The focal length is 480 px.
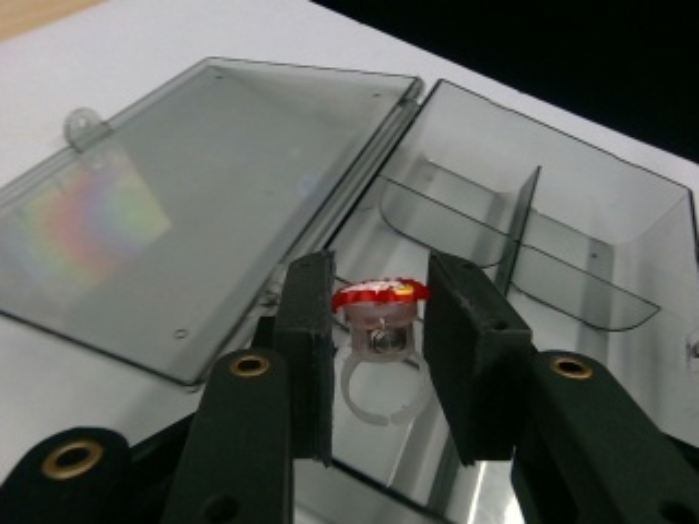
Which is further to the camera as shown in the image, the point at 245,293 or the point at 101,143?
the point at 101,143

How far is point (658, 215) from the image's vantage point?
0.720 feet

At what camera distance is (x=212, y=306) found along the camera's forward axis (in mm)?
169

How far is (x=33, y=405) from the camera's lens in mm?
136

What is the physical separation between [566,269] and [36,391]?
0.190 metres

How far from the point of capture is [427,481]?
149mm

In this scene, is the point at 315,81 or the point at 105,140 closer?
the point at 105,140

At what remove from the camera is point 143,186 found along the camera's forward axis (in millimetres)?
197

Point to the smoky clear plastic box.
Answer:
(575,234)

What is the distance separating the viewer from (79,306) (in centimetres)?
15.7

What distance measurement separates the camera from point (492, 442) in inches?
3.11

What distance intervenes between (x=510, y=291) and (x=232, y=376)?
0.161m

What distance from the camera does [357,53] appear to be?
0.312 metres

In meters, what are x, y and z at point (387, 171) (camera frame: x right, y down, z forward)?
(0.017, -0.041, 0.217)

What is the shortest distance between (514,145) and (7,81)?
0.243m

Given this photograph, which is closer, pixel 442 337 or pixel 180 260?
pixel 442 337

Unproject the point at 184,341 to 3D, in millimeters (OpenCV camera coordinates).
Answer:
(-56, 27, 158)

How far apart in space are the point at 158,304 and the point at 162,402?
0.118 feet

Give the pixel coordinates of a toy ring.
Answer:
(378,298)
